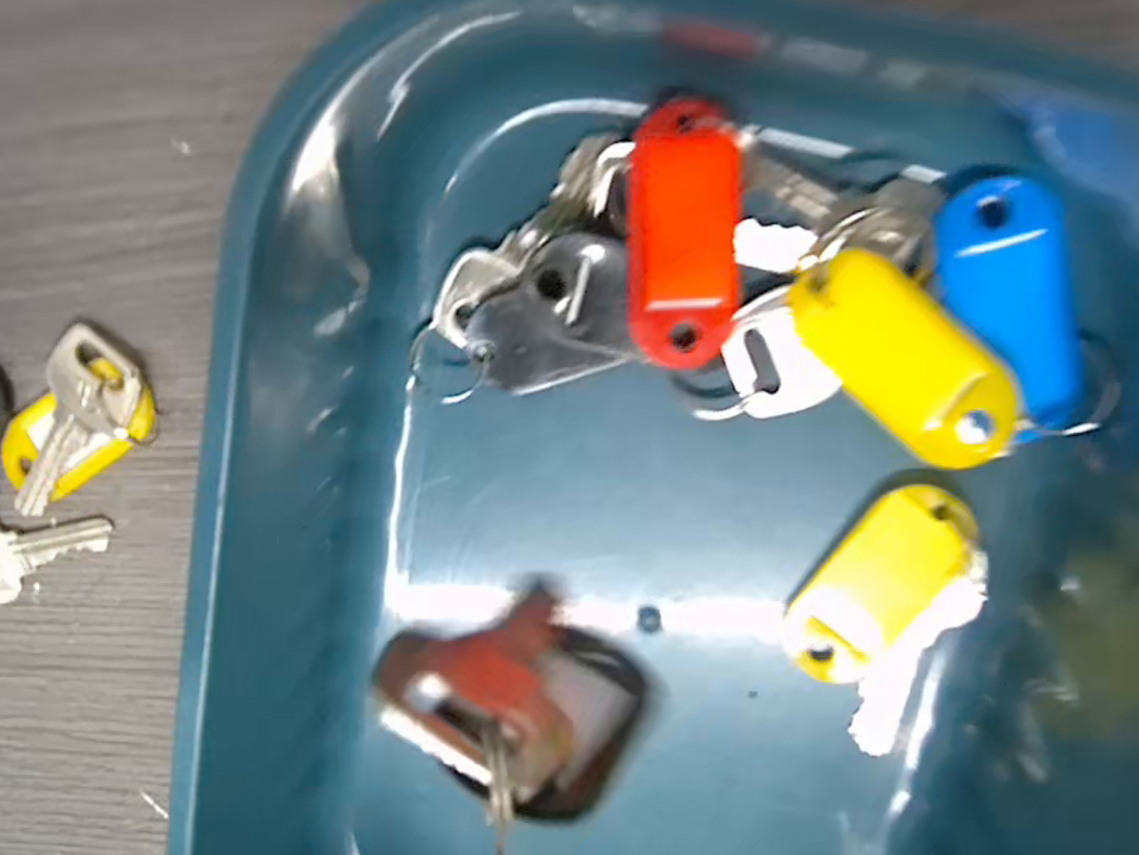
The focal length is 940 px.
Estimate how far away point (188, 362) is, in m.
0.232
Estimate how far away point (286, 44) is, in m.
0.207
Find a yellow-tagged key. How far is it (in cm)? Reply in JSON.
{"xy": [876, 327], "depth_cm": 18.0}
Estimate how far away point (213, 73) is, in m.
0.212
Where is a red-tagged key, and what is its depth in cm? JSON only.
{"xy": [689, 146], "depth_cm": 17.4}
